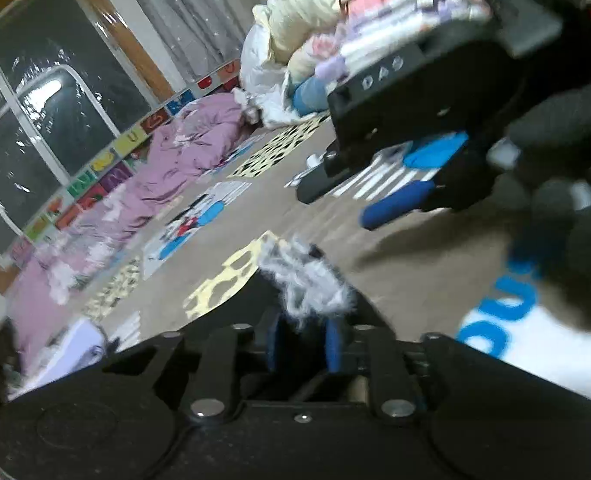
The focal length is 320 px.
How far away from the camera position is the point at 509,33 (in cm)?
8.9

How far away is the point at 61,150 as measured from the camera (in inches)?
54.04

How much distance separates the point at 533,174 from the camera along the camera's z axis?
4.07 inches

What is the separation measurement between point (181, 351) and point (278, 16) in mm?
899

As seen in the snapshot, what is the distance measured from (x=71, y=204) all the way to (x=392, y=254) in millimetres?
1755

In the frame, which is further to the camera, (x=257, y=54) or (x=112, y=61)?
(x=112, y=61)

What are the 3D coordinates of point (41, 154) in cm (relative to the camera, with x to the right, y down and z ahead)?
(-141.4, -46.9, 132.1)

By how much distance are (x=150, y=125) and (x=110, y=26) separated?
72.5 cm

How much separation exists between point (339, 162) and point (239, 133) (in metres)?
1.293

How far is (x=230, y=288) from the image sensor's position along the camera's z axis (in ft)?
1.140

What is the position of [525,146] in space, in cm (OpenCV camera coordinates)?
(8.8, -3.6, 9.6)

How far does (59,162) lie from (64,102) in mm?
339

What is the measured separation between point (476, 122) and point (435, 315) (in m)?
0.111

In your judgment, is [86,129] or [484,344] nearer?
[484,344]

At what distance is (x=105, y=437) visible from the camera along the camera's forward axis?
0.146 ft

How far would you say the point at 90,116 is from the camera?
1391mm

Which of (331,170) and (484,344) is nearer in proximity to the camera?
(484,344)

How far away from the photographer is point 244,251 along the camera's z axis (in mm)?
404

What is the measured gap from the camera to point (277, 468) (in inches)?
1.75

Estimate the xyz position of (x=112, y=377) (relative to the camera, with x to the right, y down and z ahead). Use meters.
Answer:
(-0.044, 0.033, 0.063)

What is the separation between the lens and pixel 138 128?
1.511m

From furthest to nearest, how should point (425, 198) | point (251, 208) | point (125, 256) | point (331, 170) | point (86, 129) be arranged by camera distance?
point (86, 129), point (125, 256), point (251, 208), point (425, 198), point (331, 170)

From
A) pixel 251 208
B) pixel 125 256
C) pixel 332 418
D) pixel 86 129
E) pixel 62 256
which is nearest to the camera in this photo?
pixel 332 418
